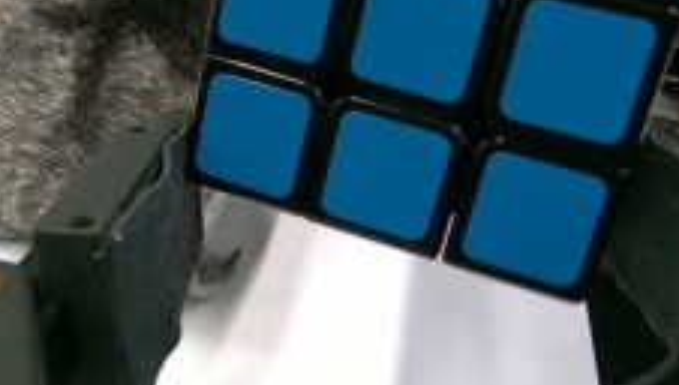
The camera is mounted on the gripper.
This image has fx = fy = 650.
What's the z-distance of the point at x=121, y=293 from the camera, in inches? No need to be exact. 3in.
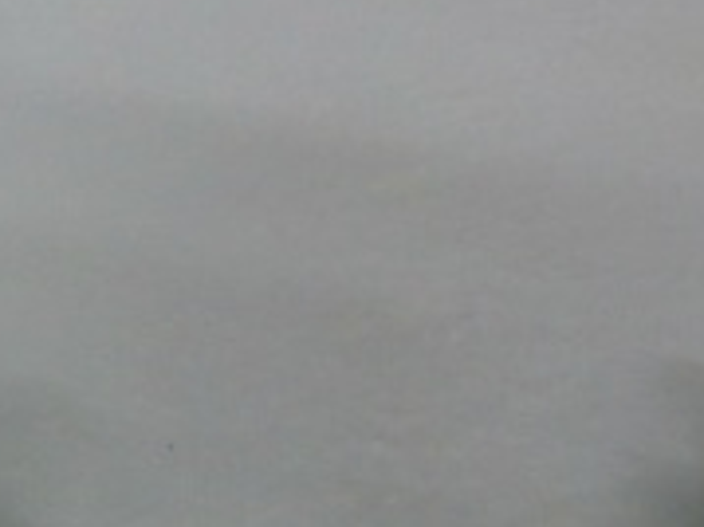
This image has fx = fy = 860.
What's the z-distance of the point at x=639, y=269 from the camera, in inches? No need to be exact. 5in.
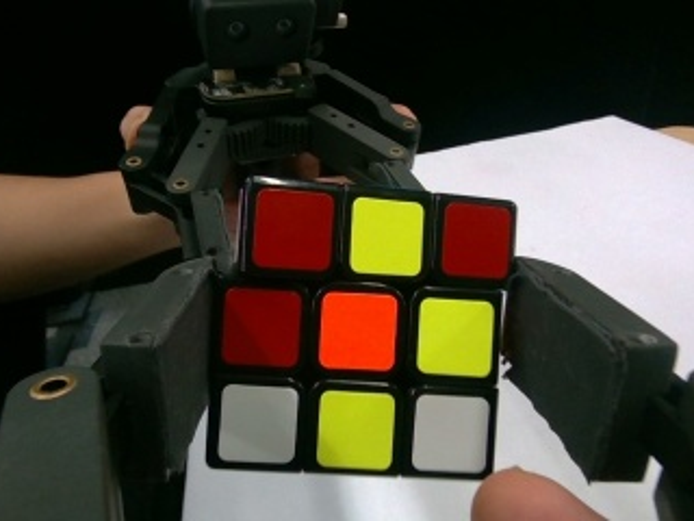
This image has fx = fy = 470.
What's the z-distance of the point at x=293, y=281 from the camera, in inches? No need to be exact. 4in.
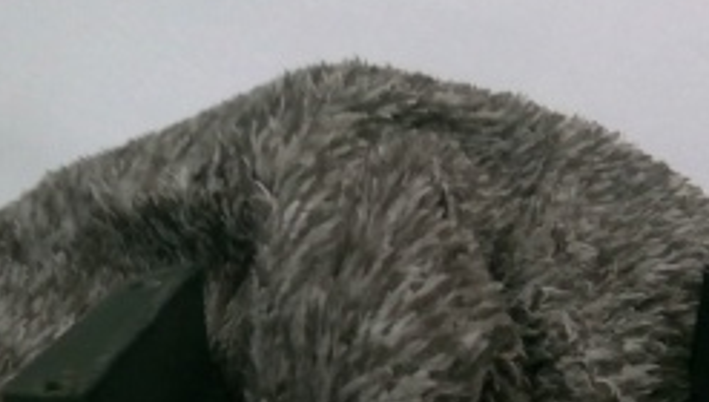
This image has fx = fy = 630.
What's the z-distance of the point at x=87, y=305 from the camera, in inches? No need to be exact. 4in.
